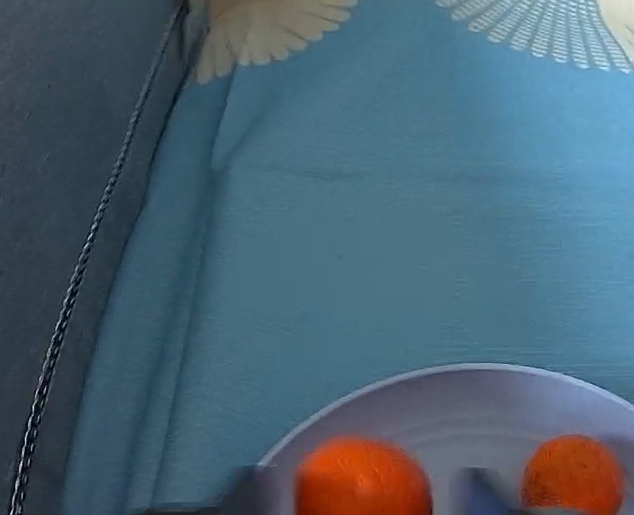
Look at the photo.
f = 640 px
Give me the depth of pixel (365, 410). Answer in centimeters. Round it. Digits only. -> 22
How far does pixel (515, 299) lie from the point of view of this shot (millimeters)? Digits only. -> 272
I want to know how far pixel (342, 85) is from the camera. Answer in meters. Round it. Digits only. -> 0.38
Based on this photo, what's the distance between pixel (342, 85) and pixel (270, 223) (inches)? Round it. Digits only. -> 5
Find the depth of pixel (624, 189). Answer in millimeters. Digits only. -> 309
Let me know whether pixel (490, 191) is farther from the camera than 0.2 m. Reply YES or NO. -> YES
